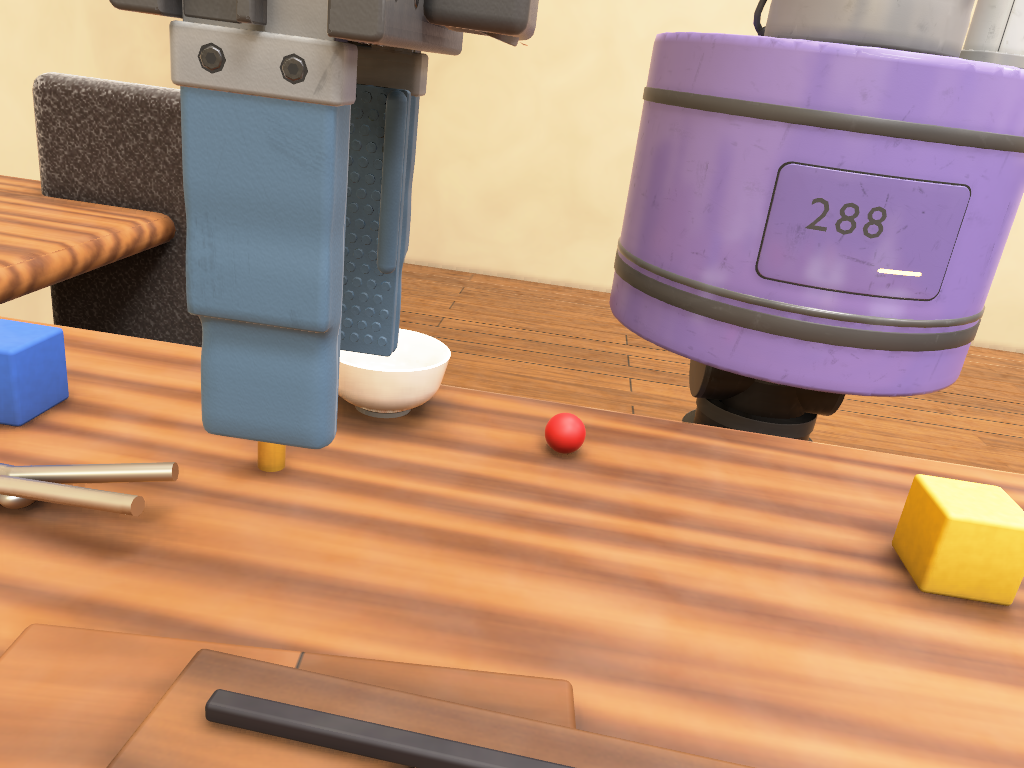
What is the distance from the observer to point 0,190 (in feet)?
3.569

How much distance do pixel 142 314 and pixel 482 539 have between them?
885 millimetres

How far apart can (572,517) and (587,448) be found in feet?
0.318

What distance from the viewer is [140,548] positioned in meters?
0.390

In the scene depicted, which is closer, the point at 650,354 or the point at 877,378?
the point at 877,378

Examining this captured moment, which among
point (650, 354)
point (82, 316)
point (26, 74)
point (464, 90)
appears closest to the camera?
point (82, 316)

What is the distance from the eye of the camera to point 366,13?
13.4cm

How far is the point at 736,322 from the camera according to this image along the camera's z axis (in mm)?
656

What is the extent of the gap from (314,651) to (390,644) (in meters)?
0.032

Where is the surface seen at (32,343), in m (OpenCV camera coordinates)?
(-0.291, -0.025, 0.485)

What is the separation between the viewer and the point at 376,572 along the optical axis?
39.5 cm

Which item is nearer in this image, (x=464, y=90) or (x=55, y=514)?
(x=55, y=514)

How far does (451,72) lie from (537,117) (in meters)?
0.447

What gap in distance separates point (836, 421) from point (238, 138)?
2.831m

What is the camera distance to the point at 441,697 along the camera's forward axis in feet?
1.007

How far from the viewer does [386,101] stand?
8.30 inches

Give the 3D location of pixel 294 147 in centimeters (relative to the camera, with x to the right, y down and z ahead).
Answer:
(-4.1, -4.4, 14.9)

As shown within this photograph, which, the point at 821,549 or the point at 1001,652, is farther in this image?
the point at 821,549

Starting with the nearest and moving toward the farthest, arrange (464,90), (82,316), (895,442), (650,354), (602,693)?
(602,693) < (82,316) < (895,442) < (650,354) < (464,90)

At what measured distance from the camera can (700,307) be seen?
0.672 metres

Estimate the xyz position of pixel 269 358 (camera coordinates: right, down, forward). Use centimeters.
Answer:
(-5.1, -0.5, 16.9)

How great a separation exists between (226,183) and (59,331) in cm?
42.6

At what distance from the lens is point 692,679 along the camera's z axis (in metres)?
0.351
